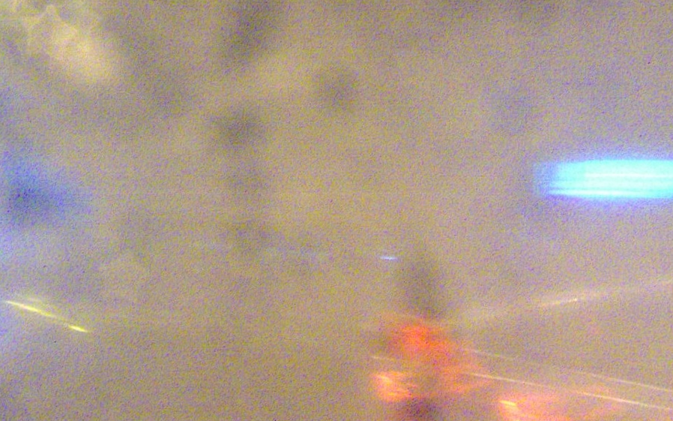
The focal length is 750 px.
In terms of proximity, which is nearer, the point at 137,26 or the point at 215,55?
the point at 215,55

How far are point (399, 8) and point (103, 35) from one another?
4803mm

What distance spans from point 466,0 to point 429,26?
1.37ft

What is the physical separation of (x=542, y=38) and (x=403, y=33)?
4.71 ft

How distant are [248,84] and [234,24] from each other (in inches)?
29.1

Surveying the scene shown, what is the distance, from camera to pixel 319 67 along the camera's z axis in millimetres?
8009

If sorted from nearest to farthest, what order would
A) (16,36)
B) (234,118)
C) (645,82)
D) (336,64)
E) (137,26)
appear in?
1. (645,82)
2. (336,64)
3. (234,118)
4. (137,26)
5. (16,36)

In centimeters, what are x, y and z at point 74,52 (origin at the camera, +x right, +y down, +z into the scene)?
(-387, -228, 1074)

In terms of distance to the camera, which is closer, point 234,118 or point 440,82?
point 440,82

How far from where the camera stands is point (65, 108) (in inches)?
436

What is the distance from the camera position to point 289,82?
8.34 metres

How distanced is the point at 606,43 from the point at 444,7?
154 cm

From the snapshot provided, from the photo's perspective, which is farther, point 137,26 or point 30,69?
point 30,69

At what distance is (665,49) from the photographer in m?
5.93

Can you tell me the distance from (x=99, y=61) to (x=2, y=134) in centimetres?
315

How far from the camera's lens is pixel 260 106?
8.65m

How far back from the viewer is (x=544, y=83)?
258 inches

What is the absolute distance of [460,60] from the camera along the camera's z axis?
23.0ft

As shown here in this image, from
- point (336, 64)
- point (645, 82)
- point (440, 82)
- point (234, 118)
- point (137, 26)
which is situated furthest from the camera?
point (137, 26)

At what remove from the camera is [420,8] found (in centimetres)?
716

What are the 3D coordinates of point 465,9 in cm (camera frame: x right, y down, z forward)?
(119, -181, 690)

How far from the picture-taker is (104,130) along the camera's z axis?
1059 cm

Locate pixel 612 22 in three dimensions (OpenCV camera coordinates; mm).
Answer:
(2233, -1482, 6131)
